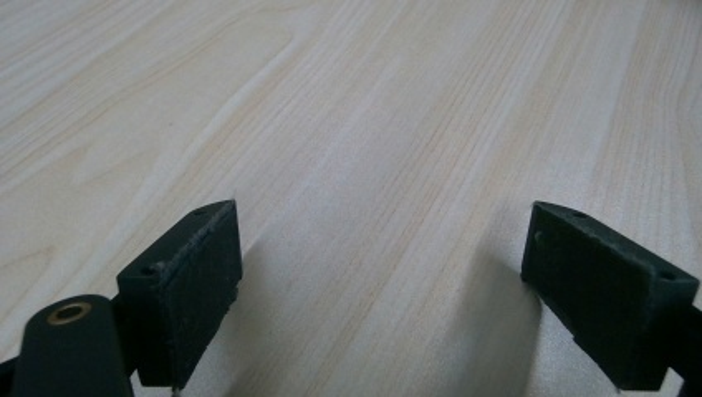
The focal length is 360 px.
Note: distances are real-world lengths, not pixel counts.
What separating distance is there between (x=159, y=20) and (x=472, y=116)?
13.8cm

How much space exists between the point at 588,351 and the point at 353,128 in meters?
0.091

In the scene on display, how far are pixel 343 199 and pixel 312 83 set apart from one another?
0.051 metres

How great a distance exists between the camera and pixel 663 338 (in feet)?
0.200

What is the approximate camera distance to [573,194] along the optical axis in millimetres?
115

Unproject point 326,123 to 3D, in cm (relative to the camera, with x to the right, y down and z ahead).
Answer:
(-0.9, -2.7, 12.8)

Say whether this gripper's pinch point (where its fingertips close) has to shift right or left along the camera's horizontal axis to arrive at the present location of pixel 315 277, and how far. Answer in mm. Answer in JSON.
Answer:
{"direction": "left", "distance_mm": 20}

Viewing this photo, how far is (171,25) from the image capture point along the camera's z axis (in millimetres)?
153

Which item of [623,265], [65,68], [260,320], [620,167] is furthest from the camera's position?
[65,68]

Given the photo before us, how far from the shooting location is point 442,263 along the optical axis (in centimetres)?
10.4

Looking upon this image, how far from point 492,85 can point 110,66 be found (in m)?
0.150

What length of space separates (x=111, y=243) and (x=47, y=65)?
0.090 m

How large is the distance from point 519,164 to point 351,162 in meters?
0.056

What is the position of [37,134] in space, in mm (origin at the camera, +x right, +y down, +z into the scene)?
(-110, -23, 125)

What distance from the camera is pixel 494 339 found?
9.4cm

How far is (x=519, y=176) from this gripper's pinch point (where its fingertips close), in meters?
0.048

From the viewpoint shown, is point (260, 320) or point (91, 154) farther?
point (91, 154)

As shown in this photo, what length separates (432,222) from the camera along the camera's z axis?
0.110 m

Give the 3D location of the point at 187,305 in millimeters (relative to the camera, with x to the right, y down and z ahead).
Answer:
(-30, 19, 65)

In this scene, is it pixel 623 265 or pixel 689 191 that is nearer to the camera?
pixel 623 265

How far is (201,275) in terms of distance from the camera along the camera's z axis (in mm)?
70

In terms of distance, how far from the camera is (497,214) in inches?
4.39

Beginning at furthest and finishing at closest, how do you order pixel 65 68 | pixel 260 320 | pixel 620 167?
pixel 65 68 → pixel 620 167 → pixel 260 320

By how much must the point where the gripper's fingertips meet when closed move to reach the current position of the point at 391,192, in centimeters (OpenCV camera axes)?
(0.3, -0.9, 0.1)

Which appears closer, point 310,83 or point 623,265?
point 623,265

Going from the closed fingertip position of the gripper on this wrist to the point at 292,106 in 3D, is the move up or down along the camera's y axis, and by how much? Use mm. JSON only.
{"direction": "up", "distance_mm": 41}

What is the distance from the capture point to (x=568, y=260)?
0.077m
